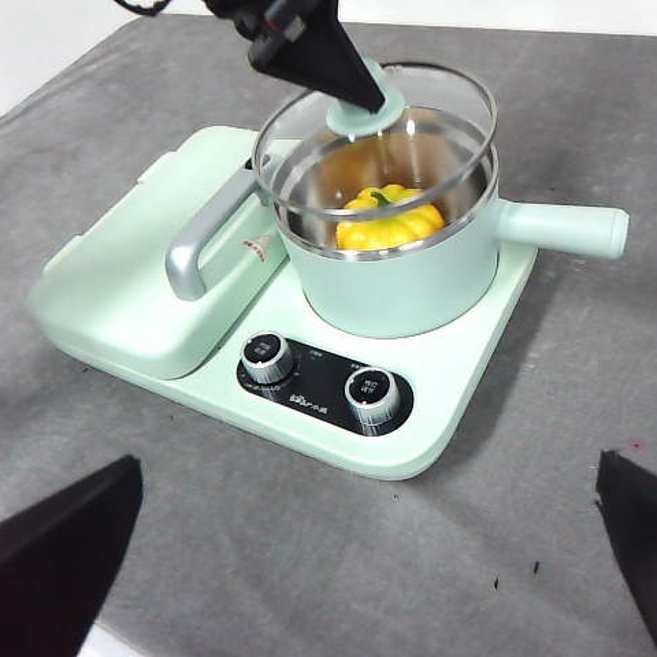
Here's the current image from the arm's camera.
Operator: Turn the image a quarter turn anticlockwise: which of the steamer at pixel (400, 281) or the lid at pixel (382, 125) is then nearer the right-hand edge?
Robot: The steamer.
Operator: Using screen coordinates where y increases downward, is the dy needed to move a cursor from the lid at pixel (382, 125) to the steamer at pixel (400, 281) positive or negative?
Robot: Positive.
